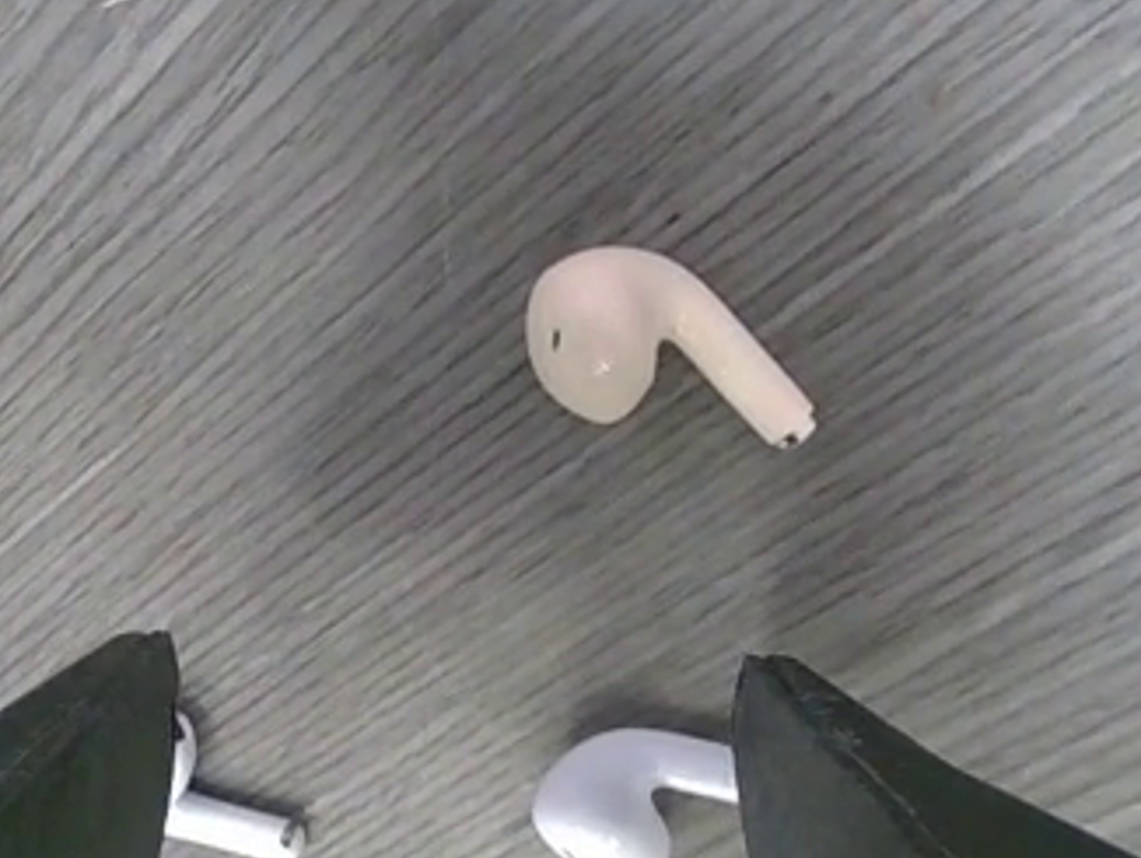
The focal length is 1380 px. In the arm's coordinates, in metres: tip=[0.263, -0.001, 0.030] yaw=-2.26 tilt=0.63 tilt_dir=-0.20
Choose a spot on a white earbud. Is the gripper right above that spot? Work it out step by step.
White earbud: pixel (617, 800)
Spot straight below the gripper: (499, 631)
Gap right in the image ≈ 0.016 m
Gap up in the image ≈ -0.018 m
Image right, in the arm's axes = (cos(yaw), sin(yaw)) = (cos(-2.26), sin(-2.26)) = (-0.636, -0.772)
Image up, in the arm's axes = (-sin(yaw), cos(yaw)) = (0.772, -0.636)
Move = gap right × image right + gap up × image up = 0.016 × (-0.636, -0.772) + (-0.018) × (0.772, -0.636) = (-0.024, -0.001) m
Target = tip + move = (0.263, -0.001) + (-0.024, -0.001) = (0.239, -0.002) m
Distance to move = √((-0.024)² + (-0.001)²) = 0.024 m
Lined up (within 0.02 m)? 0.024 ≥ 0.02, so no
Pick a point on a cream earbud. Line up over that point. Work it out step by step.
Cream earbud: pixel (642, 344)
Spot straight below the gripper: (499, 631)
Gap right in the image ≈ 0.018 m
Gap up in the image ≈ 0.038 m
Image right, in the arm's axes = (cos(yaw), sin(yaw)) = (cos(-2.26), sin(-2.26)) = (-0.636, -0.772)
Image up, in the arm's axes = (-sin(yaw), cos(yaw)) = (0.772, -0.636)
Move = gap right × image right + gap up × image up = 0.018 × (-0.636, -0.772) + 0.038 × (0.772, -0.636) = (0.018, -0.038) m
Target = tip + move = (0.263, -0.001) + (0.018, -0.038) = (0.281, -0.039) m
Distance to move = √(0.018² + (-0.038)²) = 0.042 m
Lined up before moving (within 0.02 m)? 0.042 ≥ 0.02, so no
